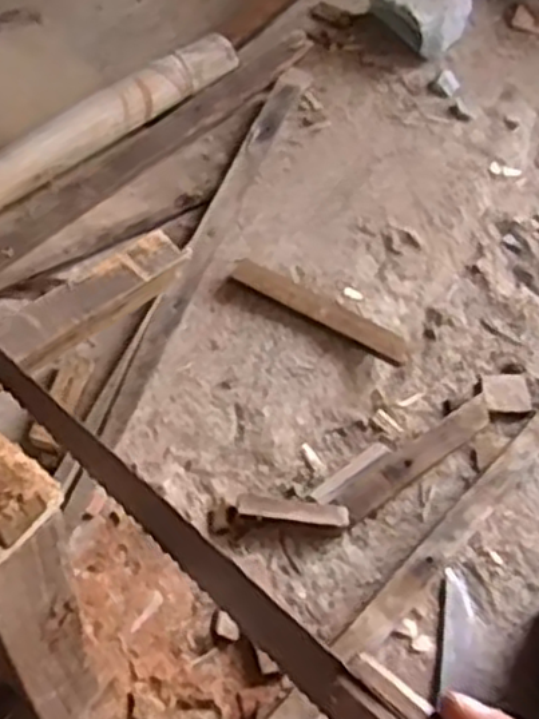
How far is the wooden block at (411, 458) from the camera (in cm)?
93.5
